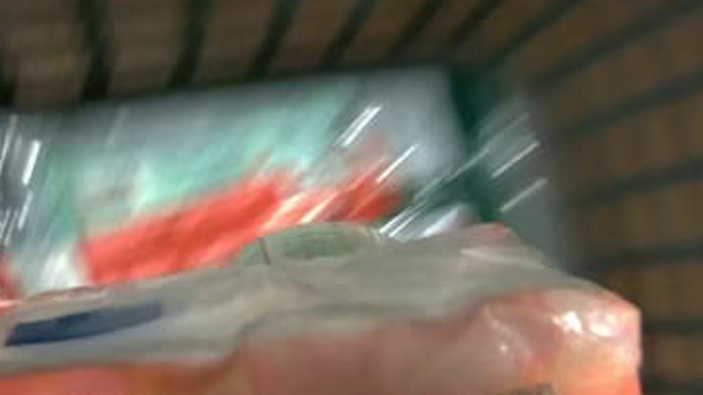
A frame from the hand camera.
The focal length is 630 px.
In this image, the depth of the surface at (622, 279) is roughly thirty centimetres.
The distance separating the surface at (493, 30) and the surface at (622, 279) is roughly fourteen centimetres.
From the lens, the surface at (624, 195) is about thirty centimetres away.
The distance from the camera to the surface at (515, 133) is thirty-one centimetres.
Measured from the camera, the surface at (98, 384) is five centimetres away.
The surface at (493, 30) is at a depth of twenty-nine centimetres.
The segment joining the surface at (624, 195) and the surface at (98, 384) has a length of twenty-nine centimetres.
